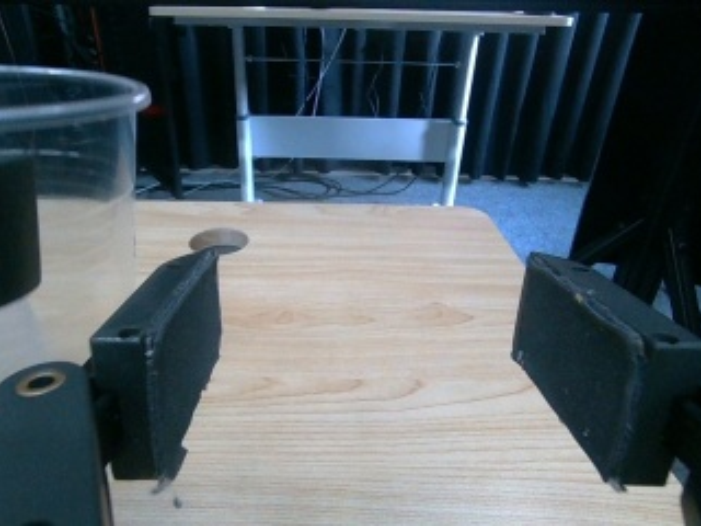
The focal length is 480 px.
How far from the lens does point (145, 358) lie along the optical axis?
67mm

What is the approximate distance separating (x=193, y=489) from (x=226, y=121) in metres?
2.14

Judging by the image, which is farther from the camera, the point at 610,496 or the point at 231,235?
the point at 231,235

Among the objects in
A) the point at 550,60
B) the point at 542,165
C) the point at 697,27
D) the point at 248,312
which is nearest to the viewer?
the point at 248,312

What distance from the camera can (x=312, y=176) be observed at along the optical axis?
221.6 centimetres

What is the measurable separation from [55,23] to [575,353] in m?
2.02

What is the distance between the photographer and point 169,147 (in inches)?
63.22

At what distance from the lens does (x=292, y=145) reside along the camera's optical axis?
1.71m

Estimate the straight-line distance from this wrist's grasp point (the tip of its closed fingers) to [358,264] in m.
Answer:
0.27

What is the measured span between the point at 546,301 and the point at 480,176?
2285 mm

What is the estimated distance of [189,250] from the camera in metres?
0.39

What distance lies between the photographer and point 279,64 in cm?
191.9

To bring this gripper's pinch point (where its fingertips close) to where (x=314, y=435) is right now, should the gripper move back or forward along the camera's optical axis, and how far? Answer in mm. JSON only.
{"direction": "forward", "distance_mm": 121}

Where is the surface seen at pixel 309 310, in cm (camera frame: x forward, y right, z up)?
(32.3, -2.8, -3.2)

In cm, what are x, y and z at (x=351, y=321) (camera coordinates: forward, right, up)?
(31.4, 0.0, -3.8)

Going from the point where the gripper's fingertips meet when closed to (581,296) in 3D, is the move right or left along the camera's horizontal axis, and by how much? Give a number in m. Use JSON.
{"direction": "right", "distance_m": 0.036}

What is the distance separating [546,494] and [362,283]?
18.1 cm

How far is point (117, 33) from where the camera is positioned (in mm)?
1674

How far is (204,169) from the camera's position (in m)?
2.24

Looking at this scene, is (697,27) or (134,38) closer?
(697,27)

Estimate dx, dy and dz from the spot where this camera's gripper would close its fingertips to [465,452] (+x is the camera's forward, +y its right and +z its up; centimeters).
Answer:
(11.8, 5.3, -8.4)

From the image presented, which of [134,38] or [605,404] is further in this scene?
[134,38]

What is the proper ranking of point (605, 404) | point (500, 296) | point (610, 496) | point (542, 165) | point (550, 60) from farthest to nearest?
point (542, 165) → point (550, 60) → point (500, 296) → point (610, 496) → point (605, 404)

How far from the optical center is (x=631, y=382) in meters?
0.07

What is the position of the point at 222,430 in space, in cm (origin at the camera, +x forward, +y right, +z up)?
(23.1, -6.3, -8.3)

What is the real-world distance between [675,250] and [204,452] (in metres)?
1.29

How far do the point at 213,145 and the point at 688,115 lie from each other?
1792 millimetres
